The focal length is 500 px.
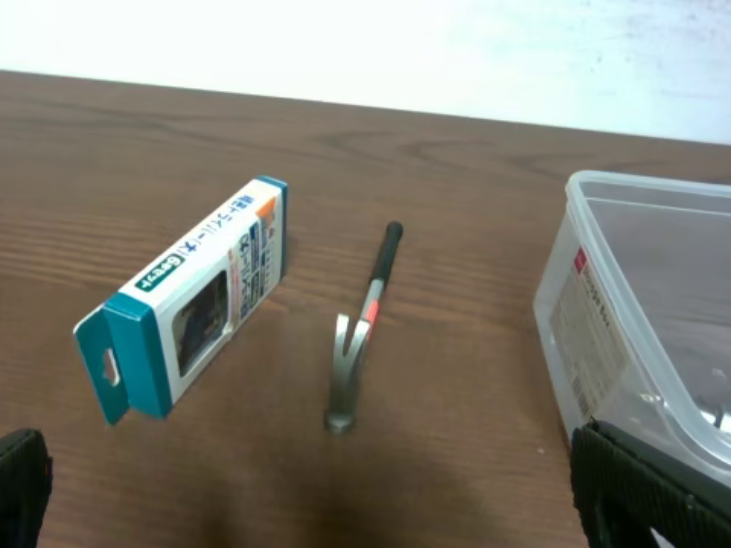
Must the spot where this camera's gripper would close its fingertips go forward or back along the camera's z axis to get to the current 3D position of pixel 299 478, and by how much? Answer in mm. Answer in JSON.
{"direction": "forward", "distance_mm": 147}

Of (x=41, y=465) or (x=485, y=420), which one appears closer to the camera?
(x=41, y=465)

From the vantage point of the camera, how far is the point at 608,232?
31.2 cm

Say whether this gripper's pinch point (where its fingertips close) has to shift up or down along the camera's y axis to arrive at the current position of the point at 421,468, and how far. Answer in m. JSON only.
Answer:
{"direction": "down", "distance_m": 0.065}

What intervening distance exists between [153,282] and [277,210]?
97 millimetres

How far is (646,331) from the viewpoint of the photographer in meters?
0.208

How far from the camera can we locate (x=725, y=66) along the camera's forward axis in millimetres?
556

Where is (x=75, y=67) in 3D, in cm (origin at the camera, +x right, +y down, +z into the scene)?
(-35.6, -25.4, 57.6)

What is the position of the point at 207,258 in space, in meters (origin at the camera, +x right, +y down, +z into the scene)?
(-0.079, -0.008, 0.242)

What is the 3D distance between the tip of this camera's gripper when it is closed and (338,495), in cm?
16.1

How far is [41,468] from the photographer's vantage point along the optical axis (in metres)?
0.083

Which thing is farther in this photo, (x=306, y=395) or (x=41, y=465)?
(x=306, y=395)

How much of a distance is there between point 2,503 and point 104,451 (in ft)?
0.621

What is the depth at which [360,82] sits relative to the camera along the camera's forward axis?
579 mm

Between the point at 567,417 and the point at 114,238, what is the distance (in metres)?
0.330

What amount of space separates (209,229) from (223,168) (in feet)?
0.724

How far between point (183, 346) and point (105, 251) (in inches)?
5.99

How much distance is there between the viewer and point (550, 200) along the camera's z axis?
1.558 feet

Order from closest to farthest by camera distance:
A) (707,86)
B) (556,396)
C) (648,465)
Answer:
(648,465), (556,396), (707,86)

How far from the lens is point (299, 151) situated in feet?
1.633

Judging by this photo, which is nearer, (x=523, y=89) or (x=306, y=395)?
(x=306, y=395)

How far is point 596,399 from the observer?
24.4cm

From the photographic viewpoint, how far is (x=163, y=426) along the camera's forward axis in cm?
25.2

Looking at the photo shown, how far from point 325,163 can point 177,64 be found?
24.7cm

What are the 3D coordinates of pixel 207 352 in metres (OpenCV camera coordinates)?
(-0.090, 0.045, 0.276)

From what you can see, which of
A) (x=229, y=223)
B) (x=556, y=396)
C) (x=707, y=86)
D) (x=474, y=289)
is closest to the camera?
(x=229, y=223)

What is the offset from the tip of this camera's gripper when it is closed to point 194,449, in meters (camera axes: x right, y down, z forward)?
(-0.079, 0.056, 0.150)
